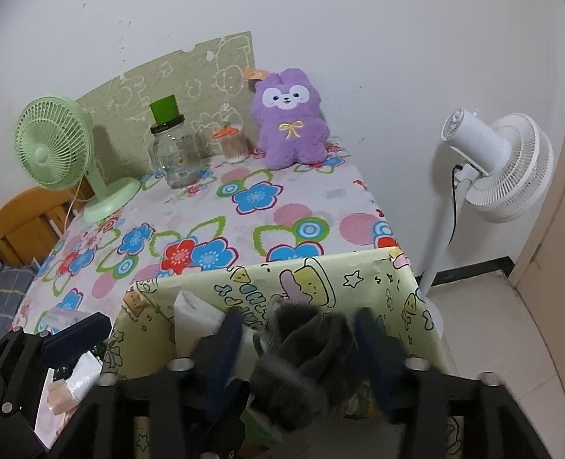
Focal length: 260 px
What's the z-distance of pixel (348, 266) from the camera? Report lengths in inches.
roughly 6.2 in
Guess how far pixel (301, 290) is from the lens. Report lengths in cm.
roughly 16.8 cm
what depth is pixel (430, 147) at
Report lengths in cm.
roughly 60.5 cm
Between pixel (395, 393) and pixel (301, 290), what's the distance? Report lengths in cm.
roughly 10.9 cm
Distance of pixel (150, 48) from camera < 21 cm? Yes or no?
no
